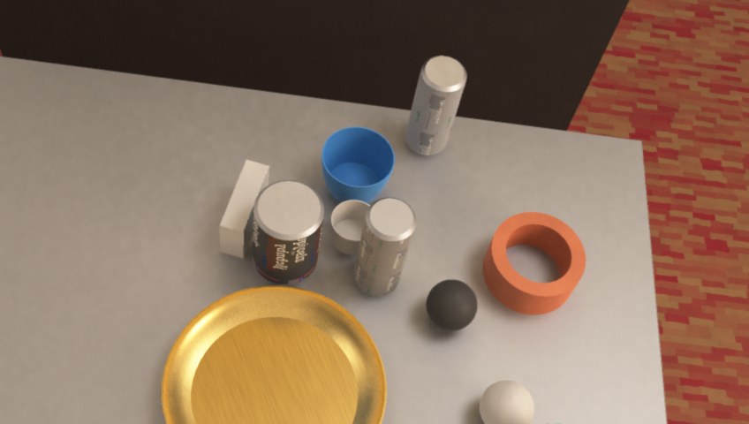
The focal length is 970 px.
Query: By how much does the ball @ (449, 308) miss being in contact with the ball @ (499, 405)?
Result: ~0.071m.
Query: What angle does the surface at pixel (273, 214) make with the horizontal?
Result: ~0 deg.
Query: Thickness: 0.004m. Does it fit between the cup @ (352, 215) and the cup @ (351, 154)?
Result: Yes.
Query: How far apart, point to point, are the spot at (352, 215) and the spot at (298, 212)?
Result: ~0.135m.
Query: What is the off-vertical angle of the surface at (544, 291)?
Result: ~89 deg.
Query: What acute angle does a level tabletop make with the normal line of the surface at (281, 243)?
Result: ~1 deg.
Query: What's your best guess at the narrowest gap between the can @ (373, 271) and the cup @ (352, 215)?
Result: ~0.005m.
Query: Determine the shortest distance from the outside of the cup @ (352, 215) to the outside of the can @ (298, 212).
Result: ~0.019m.
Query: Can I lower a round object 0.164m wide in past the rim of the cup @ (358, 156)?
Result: No.
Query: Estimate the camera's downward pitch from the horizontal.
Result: ~58 deg.
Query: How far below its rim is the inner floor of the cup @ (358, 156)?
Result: ~0.057m.
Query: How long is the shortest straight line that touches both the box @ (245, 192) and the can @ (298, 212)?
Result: ~0.007m.
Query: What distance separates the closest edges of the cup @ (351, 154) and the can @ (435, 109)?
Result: ~0.048m.
